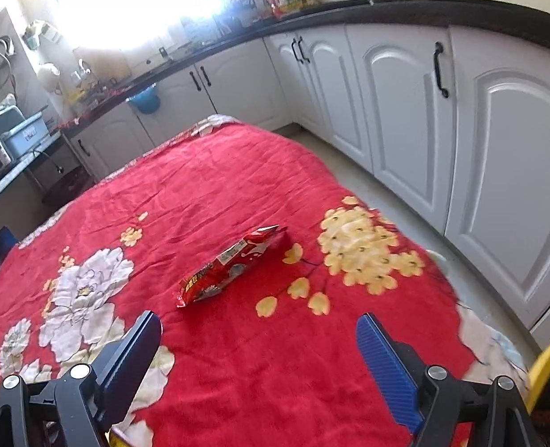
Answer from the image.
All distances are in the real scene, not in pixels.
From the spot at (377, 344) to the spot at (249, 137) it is 36.8 cm.
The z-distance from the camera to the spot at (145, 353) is 8.9 cm.
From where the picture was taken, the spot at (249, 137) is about 40.3 cm away.
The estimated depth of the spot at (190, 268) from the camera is 24.9 cm.
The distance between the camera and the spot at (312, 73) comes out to 106.4 cm.
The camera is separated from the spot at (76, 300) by 26.1 cm.
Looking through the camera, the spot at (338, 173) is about 123.1 cm away.
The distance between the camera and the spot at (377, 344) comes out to 9.0 cm.
